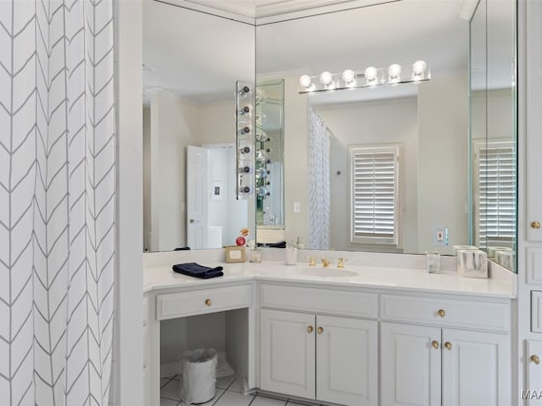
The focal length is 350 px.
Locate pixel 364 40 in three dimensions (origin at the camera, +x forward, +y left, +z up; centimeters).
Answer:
(261, -69, 121)

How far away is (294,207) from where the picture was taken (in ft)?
9.13

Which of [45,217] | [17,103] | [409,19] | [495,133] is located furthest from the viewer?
[409,19]

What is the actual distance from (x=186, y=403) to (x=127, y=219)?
1.96m

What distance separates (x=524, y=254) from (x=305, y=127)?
5.56 ft

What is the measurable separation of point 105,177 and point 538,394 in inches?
81.3

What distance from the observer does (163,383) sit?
2.55m

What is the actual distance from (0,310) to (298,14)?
2820 mm

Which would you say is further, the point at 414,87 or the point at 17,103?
the point at 414,87

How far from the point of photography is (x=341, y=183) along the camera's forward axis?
8.69 ft

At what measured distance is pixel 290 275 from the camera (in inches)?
90.0

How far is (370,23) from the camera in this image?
2556 mm

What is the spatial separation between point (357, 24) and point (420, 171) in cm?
117

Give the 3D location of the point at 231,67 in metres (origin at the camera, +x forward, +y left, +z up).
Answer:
(2.84, 0.31, 1.09)

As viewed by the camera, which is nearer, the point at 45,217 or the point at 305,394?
the point at 45,217

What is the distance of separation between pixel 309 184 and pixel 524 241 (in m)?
1.45

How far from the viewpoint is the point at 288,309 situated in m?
2.19

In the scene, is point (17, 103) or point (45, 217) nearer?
point (17, 103)

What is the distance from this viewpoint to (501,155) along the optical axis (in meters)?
1.97

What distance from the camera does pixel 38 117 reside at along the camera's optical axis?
56 cm

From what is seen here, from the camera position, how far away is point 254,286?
2.28m

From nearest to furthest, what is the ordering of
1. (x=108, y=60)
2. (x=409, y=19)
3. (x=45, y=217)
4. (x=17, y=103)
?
(x=17, y=103) < (x=45, y=217) < (x=108, y=60) < (x=409, y=19)

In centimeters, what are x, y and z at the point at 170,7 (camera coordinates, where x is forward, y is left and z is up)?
(260, 74, 143)
